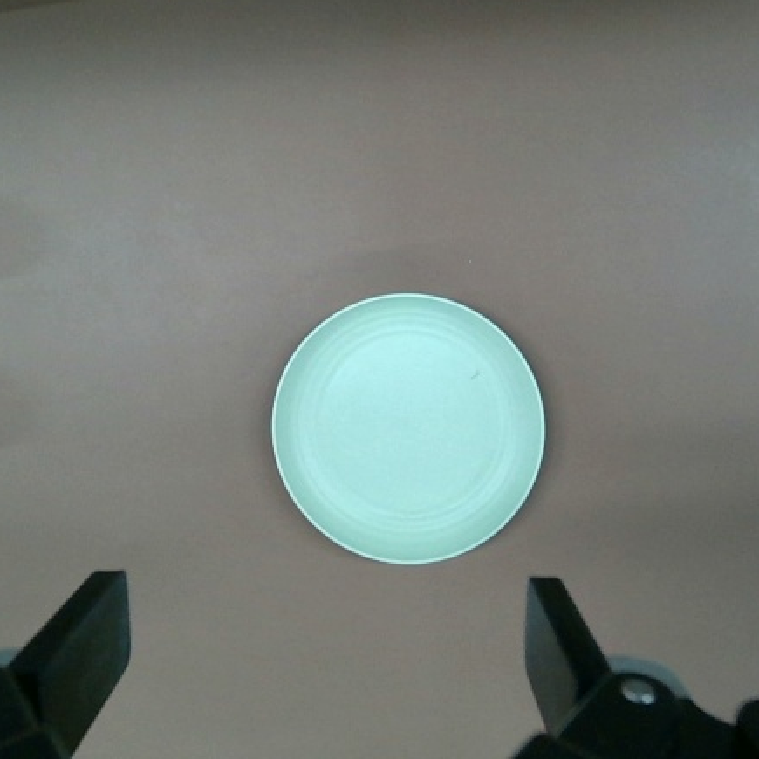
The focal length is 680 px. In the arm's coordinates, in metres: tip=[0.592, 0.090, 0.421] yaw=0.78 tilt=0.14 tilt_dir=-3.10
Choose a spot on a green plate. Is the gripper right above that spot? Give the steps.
Green plate: at (410, 409)
Where the gripper would land: (412, 402)
Error right in the picture ≈ -0.001 m
Error up in the picture ≈ -0.005 m
Picture right, in the arm's axes = (cos(yaw), sin(yaw)) = (cos(0.78), sin(0.78)) = (0.711, 0.703)
Picture up, in the arm's axes = (-sin(yaw), cos(yaw)) = (-0.703, 0.711)
Move = error right × picture right + error up × picture up = -0.001 × (0.711, 0.703) + (-0.005) × (-0.703, 0.711) = (0.003, -0.004) m
New position = tip + move = (0.592, 0.090) + (0.003, -0.004) = (0.595, 0.086) m
Length of the move = √(0.003² + (-0.004)²) = 0.005 m
Lined up (within 0.02 m)? 0.005 < 0.02, so yes
